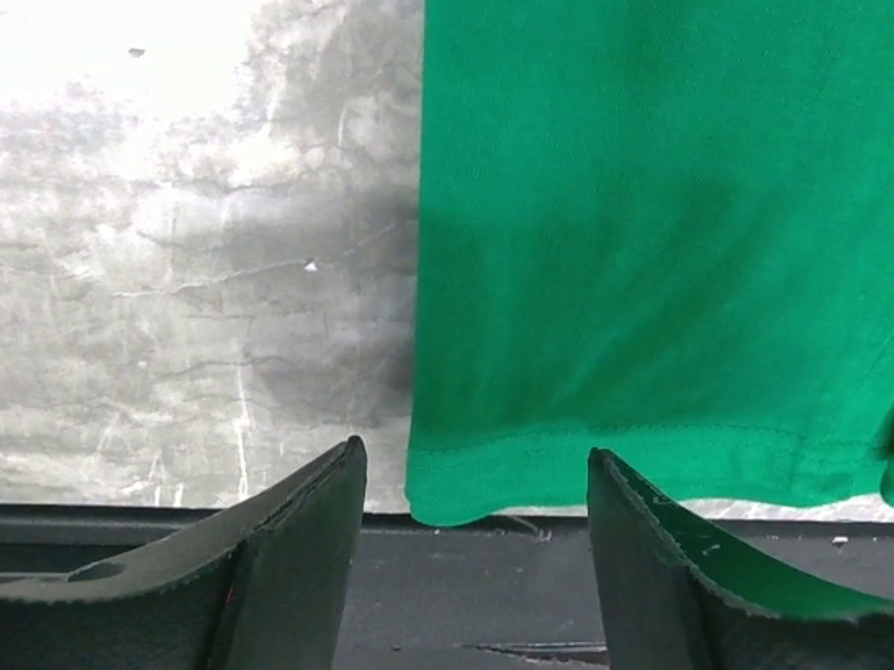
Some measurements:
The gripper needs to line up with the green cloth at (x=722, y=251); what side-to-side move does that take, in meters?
0.052 meters to the right
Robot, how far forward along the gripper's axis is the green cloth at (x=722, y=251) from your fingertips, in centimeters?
Approximately 2.4 centimeters
